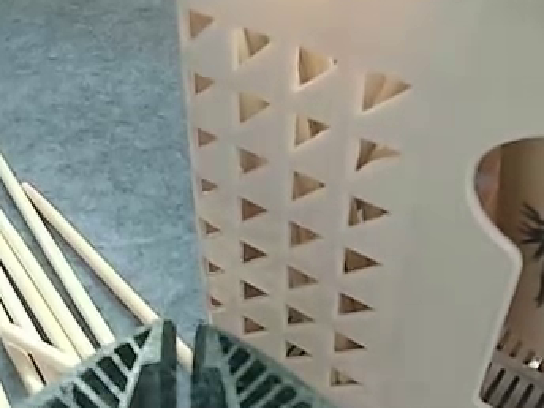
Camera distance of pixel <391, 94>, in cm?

13.8

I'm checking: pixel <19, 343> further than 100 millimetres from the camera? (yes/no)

yes

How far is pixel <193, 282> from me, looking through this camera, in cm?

27.2

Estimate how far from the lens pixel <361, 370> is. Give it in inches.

7.5

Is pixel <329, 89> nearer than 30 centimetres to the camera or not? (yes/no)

yes

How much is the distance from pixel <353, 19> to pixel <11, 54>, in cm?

33.0

